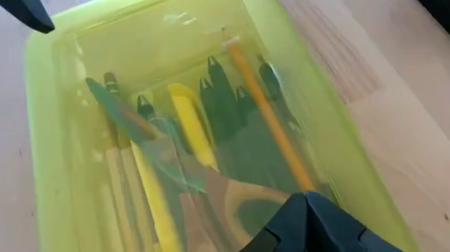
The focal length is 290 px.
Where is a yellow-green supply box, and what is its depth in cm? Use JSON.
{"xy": [194, 56], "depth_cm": 19.7}
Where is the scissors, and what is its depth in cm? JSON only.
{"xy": [215, 194], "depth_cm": 16.2}
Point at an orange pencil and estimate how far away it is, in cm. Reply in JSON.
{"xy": [289, 155], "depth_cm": 16.7}
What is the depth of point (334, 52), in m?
0.19
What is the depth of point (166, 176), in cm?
16.9
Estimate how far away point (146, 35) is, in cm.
20.2
